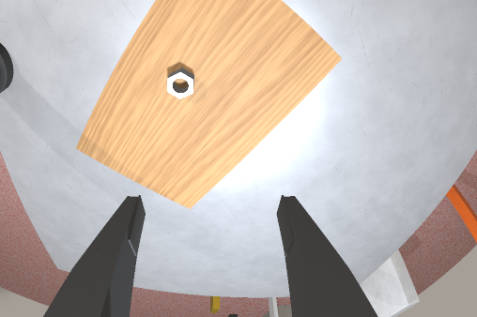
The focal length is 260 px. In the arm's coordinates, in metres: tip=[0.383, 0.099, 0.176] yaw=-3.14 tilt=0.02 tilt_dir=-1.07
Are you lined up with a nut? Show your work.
Nut: at (179, 90)
Where the gripper would land: (212, 64)
Error right in the image: about -0.043 m
Error up in the image: about -0.032 m
Image right, in the arm's axes = (cos(yaw), sin(yaw)) = (cos(-3.14), sin(-3.14)) = (-1.000, -0.002)
Image up, in the arm's axes = (-sin(yaw), cos(yaw)) = (0.002, -1.000)
Move = error right * image right + error up * image up = -0.043 * (-1.000, -0.002) + (-0.032) * (0.002, -1.000) = (0.043, 0.032) m
New position = tip + move = (0.383, 0.099) + (0.043, 0.032) = (0.426, 0.131) m
Length of the move = sqrt(0.043^2 + 0.032^2) = 0.054 m
Lined up (within 0.02 m)? 0.054 >= 0.02, so no
